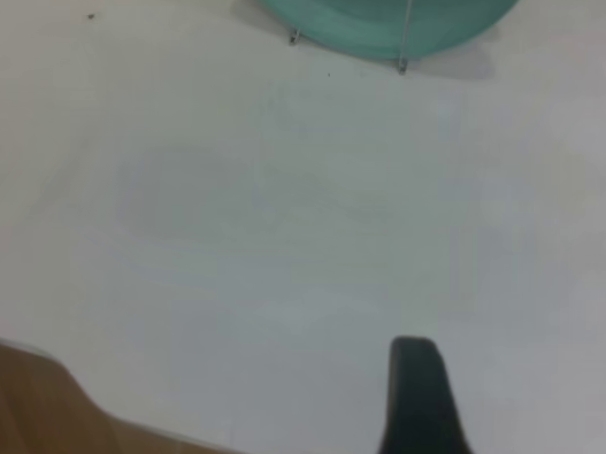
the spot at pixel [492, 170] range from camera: 48.5 cm
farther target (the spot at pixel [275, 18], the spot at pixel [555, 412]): The spot at pixel [275, 18]
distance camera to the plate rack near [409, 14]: 50.4 cm
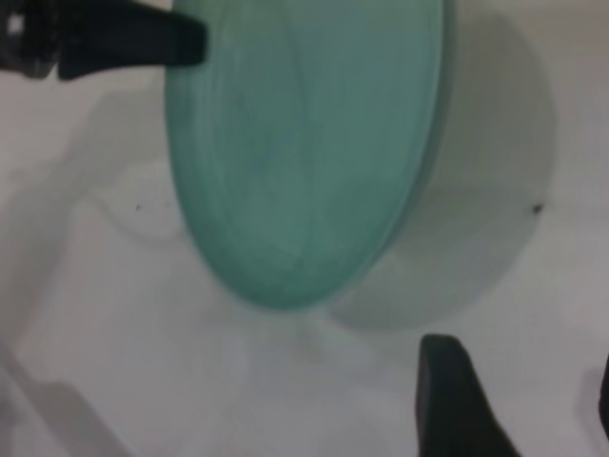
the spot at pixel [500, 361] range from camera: 25.0 cm
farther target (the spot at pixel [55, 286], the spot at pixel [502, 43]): The spot at pixel [55, 286]
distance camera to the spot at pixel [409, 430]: 26.5 cm
